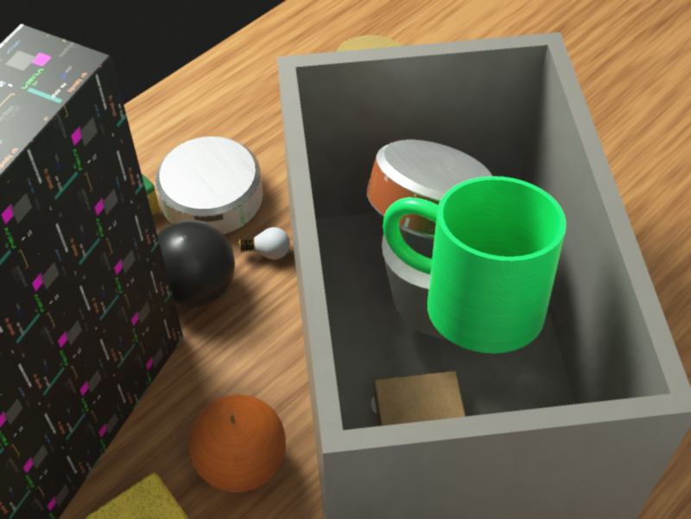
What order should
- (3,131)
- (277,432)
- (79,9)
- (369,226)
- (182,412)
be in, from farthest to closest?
1. (79,9)
2. (369,226)
3. (182,412)
4. (277,432)
5. (3,131)

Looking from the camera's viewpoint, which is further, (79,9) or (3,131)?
(79,9)

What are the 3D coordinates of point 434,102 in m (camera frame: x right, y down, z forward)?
(0.065, -0.114, 0.733)

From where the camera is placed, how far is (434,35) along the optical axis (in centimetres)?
95.9

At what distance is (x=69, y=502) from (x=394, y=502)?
0.239 m

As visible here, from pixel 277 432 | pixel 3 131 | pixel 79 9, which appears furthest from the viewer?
pixel 79 9

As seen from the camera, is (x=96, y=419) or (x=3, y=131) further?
(x=96, y=419)

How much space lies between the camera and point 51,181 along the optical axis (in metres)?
0.524

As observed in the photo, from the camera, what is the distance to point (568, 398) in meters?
0.724

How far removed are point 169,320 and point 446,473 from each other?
0.852ft

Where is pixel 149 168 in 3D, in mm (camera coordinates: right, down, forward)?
(-168, -78, 862)

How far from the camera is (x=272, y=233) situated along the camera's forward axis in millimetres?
787

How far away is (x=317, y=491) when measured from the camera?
686mm

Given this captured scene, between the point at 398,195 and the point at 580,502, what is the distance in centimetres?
22.2

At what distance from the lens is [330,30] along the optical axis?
964mm

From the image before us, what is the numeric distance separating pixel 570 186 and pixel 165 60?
2.274 ft

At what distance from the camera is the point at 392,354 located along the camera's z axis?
0.747 metres

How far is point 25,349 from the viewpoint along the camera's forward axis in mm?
560

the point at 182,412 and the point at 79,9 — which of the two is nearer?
the point at 182,412

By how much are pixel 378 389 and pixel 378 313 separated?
3.28 inches

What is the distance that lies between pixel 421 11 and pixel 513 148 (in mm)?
256

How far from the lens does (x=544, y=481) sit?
58.2 centimetres

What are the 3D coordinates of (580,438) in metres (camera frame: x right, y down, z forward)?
(0.127, 0.097, 0.542)
